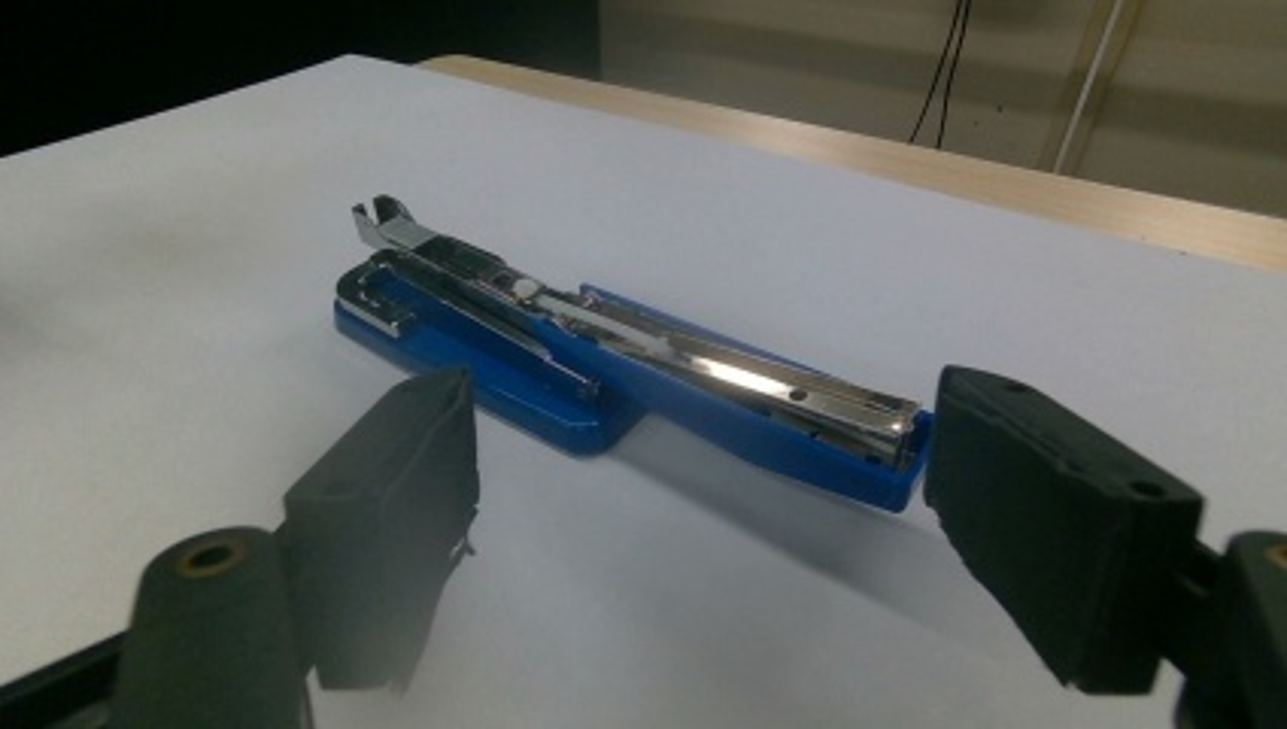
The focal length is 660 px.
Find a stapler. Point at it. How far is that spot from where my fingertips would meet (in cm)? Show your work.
Where the fingertips would meet: pixel (694, 402), depth ≈ 11.2 cm
Stapler: pixel (608, 356), depth ≈ 18.3 cm
Forward = object depth - fingertip depth = 18.3 - 11.2 = 7.1 cm
Right of the fingertips ≈ -1.8 cm
Down from the fingertips ≈ -0.8 cm
Total distance = sqrt(forward^2 + right^2 + down^2) = sqrt(7.1^2 + (-1.8)^2 + (-0.8)^2) = 7.4 cm
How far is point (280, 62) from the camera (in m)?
0.80
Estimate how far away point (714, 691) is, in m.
0.14
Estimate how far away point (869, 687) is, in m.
0.14
